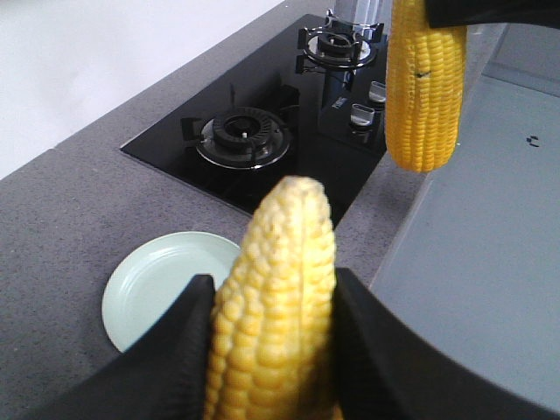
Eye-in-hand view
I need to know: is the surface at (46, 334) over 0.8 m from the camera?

No

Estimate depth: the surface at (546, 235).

The depth is 169.4 cm.

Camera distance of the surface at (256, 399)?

It's 8.2 cm away.

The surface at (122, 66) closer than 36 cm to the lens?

No

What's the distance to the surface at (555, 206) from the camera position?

Approximately 180.6 cm.

